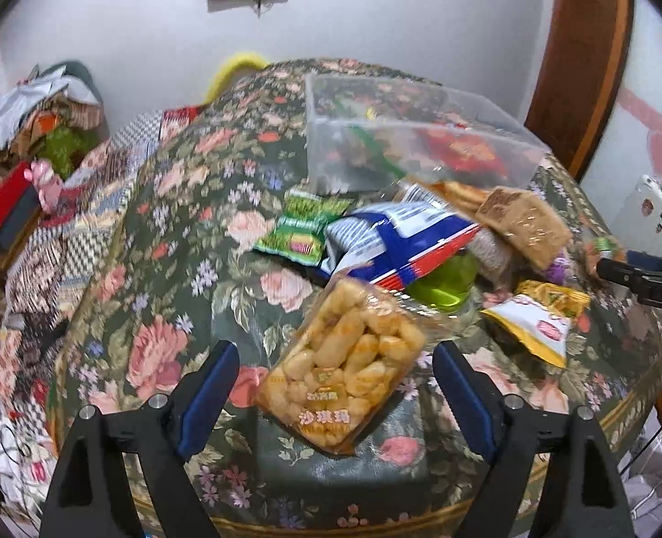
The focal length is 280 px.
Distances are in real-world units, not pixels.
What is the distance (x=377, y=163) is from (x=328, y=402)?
0.630 feet

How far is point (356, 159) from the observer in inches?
8.66

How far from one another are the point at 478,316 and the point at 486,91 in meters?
2.190

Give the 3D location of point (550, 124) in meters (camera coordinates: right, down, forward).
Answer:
(1.629, -1.083, 1.393)

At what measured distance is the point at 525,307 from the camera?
14.6cm

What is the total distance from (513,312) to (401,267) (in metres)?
0.085

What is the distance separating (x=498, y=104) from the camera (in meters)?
1.633

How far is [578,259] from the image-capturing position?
0.689ft

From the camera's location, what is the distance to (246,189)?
0.813ft

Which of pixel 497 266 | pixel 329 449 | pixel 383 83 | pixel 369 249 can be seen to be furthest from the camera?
pixel 383 83

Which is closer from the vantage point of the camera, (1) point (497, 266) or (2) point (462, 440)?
(2) point (462, 440)

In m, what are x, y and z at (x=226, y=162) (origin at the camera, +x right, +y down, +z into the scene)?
(-0.113, -0.115, 0.274)

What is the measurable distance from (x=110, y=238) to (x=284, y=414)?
0.353 meters

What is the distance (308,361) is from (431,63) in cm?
193.0

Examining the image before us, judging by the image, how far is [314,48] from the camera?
3.838ft

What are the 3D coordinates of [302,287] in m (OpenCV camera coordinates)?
(-0.019, 0.012, 0.184)

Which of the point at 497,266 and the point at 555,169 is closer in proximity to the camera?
the point at 497,266

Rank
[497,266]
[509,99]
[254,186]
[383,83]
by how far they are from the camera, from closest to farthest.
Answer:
[497,266], [254,186], [383,83], [509,99]

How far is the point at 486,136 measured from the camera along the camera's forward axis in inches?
7.94

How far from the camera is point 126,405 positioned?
0.137 meters

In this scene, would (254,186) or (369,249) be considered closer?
(369,249)

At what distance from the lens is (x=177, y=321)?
0.166m

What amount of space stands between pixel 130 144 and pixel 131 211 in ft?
2.257
